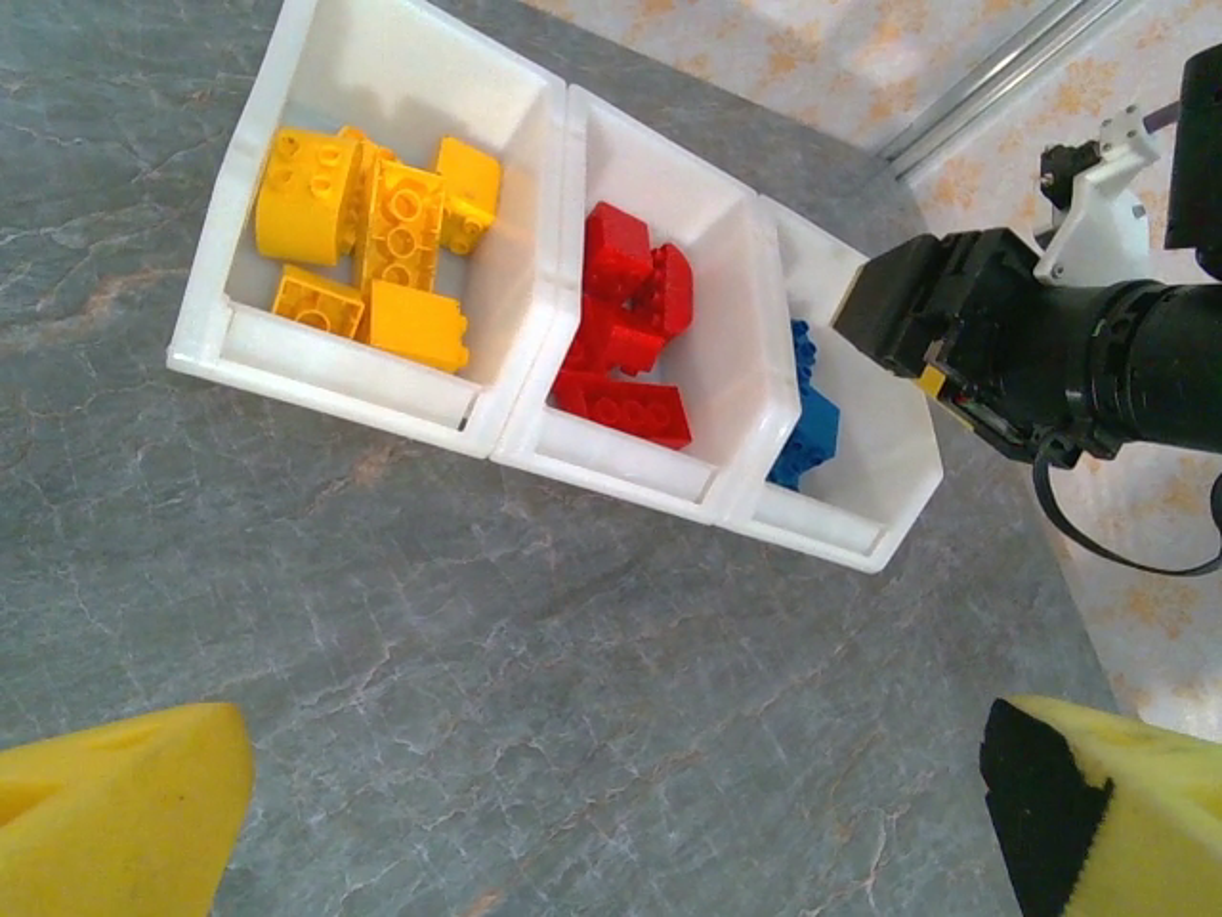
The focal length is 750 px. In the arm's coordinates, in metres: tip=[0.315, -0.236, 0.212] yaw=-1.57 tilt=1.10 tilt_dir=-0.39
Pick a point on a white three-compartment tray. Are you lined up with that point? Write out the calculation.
White three-compartment tray: pixel (392, 67)
Where the gripper would land if lowered straight down: (251, 826)
Gap right in the picture ≈ -0.017 m (measured parallel to the ground, though from here the point appears right of the landing spot)
Gap up in the picture ≈ 0.308 m
Picture right, in the arm's axes = (cos(yaw), sin(yaw)) = (cos(-1.57), sin(-1.57)) = (0.001, -1.000)
Picture up, in the arm's axes = (-sin(yaw), cos(yaw)) = (1.000, 0.001)
Move = gap right × picture right + gap up × picture up = -0.017 × (0.001, -1.000) + 0.308 × (1.000, 0.001) = (0.308, 0.017) m
Goal = tip + move = (0.315, -0.236) + (0.308, 0.017) = (0.623, -0.219) m
Length of the move = √(0.308² + 0.017²) = 0.308 m
Lined up (within 0.02 m)? 0.308 ≥ 0.02, so no
